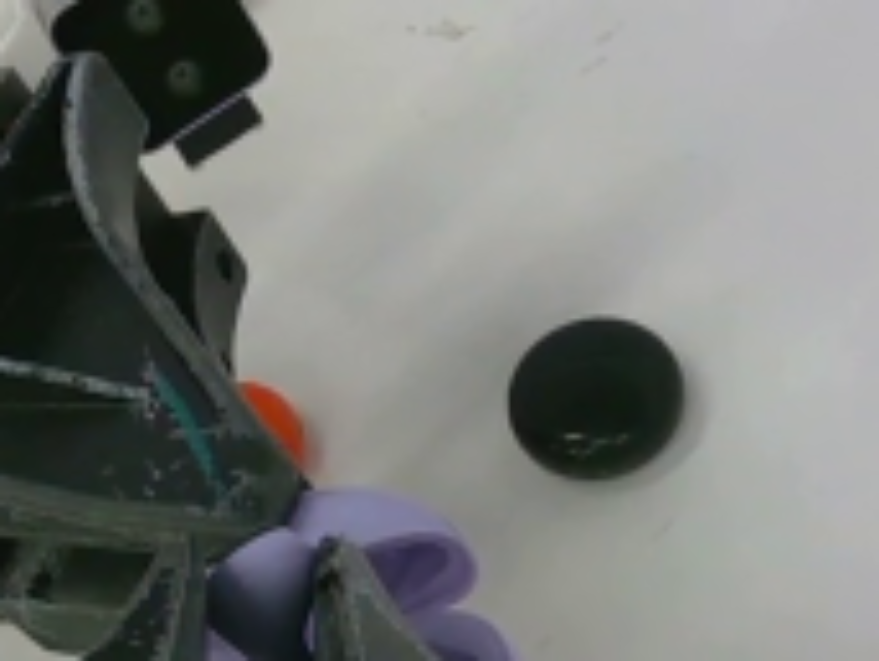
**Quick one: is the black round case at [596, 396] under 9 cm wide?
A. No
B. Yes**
B

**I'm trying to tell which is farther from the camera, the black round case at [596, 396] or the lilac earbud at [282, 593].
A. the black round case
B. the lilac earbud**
A

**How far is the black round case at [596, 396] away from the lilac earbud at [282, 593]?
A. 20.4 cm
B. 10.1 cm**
A

